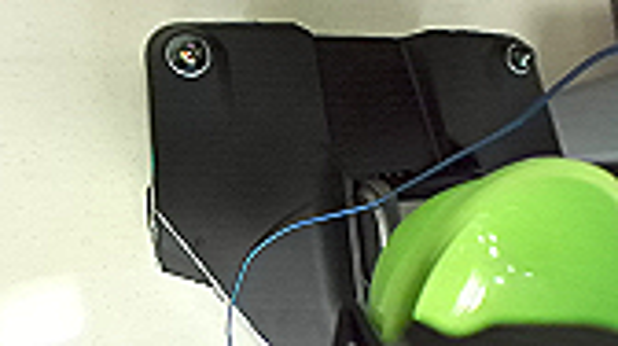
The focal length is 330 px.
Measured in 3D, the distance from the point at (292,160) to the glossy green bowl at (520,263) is 30.1cm.
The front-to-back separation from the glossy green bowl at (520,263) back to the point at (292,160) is 27.1cm.
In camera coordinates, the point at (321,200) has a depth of 41.5cm.
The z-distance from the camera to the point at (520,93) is 56.8cm.
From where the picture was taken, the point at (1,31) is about 63.2cm away.
